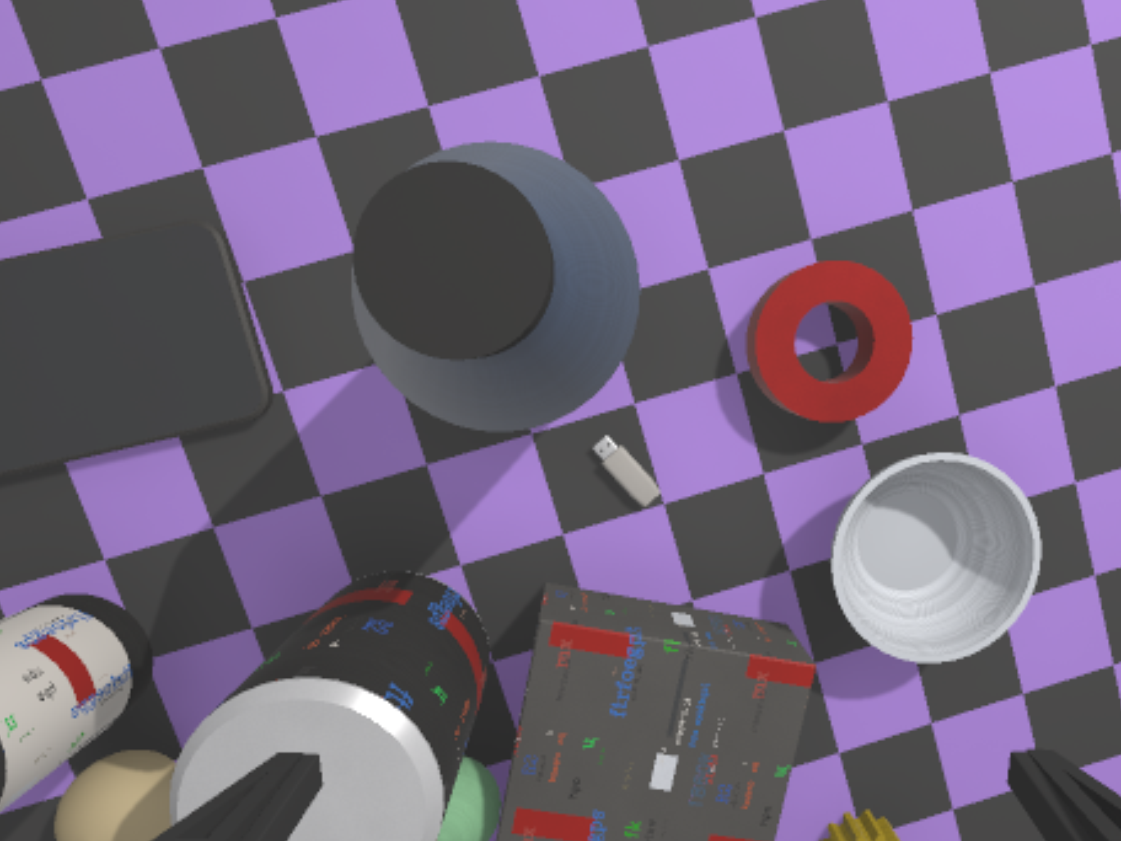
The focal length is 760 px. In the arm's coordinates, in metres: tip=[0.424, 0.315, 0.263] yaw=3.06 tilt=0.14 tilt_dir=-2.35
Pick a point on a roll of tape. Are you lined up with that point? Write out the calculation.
Roll of tape: pixel (871, 328)
Spot straight below the gripper: (615, 493)
Offset right in the picture ≈ 0.100 m
Offset up in the picture ≈ 0.067 m
Picture right, in the arm's axes = (cos(yaw), sin(yaw)) = (cos(3.06), sin(3.06)) = (-0.997, 0.082)
Picture up, in the arm's axes = (-sin(yaw), cos(yaw)) = (-0.082, -0.997)
Move = offset right * picture right + offset up * picture up = 0.100 * (-0.997, 0.082) + 0.067 * (-0.082, -0.997) = (-0.105, -0.059) m
New position = tip + move = (0.424, 0.315) + (-0.105, -0.059) = (0.319, 0.256) m
Length of the move = sqrt((-0.105)^2 + (-0.059)^2) = 0.120 m
Lined up (within 0.02 m)? 0.120 >= 0.02, so no
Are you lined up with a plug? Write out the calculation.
Plug: pixel (628, 470)
Spot straight below the gripper: (615, 493)
Offset right in the picture ≈ 0.004 m
Offset up in the picture ≈ 0.010 m
Picture right, in the arm's axes = (cos(yaw), sin(yaw)) = (cos(3.06), sin(3.06)) = (-0.997, 0.082)
Picture up, in the arm's axes = (-sin(yaw), cos(yaw)) = (-0.082, -0.997)
Move = offset right * picture right + offset up * picture up = 0.004 * (-0.997, 0.082) + 0.010 * (-0.082, -0.997) = (-0.005, -0.010) m
New position = tip + move = (0.424, 0.315) + (-0.005, -0.010) = (0.419, 0.305) m
Length of the move = sqrt((-0.005)^2 + (-0.010)^2) = 0.011 m
Lined up (within 0.02 m)? 0.011 < 0.02, so yes
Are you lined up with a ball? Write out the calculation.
Ball: pixel (468, 815)
Spot straight below the gripper: (615, 493)
Offset right in the picture ≈ -0.059 m
Offset up in the picture ≈ -0.116 m
Picture right, in the arm's axes = (cos(yaw), sin(yaw)) = (cos(3.06), sin(3.06)) = (-0.997, 0.082)
Picture up, in the arm's axes = (-sin(yaw), cos(yaw)) = (-0.082, -0.997)
Move = offset right * picture right + offset up * picture up = -0.059 * (-0.997, 0.082) + (-0.116) * (-0.082, -0.997) = (0.068, 0.111) m
New position = tip + move = (0.424, 0.315) + (0.068, 0.111) = (0.492, 0.426) m
Length of the move = sqrt(0.068^2 + 0.111^2) = 0.130 m
Lined up (within 0.02 m)? 0.130 >= 0.02, so no
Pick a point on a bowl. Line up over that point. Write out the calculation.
Bowl: pixel (935, 556)
Spot straight below the gripper: (615, 493)
Offset right in the picture ≈ 0.137 m
Offset up in the picture ≈ -0.029 m
Picture right, in the arm's axes = (cos(yaw), sin(yaw)) = (cos(3.06), sin(3.06)) = (-0.997, 0.082)
Picture up, in the arm's axes = (-sin(yaw), cos(yaw)) = (-0.082, -0.997)
Move = offset right * picture right + offset up * picture up = 0.137 * (-0.997, 0.082) + (-0.029) * (-0.082, -0.997) = (-0.134, 0.040) m
New position = tip + move = (0.424, 0.315) + (-0.134, 0.040) = (0.290, 0.355) m
Length of the move = sqrt((-0.134)^2 + 0.040^2) = 0.140 m
Lined up already (within 0.02 m)? 0.140 >= 0.02, so no
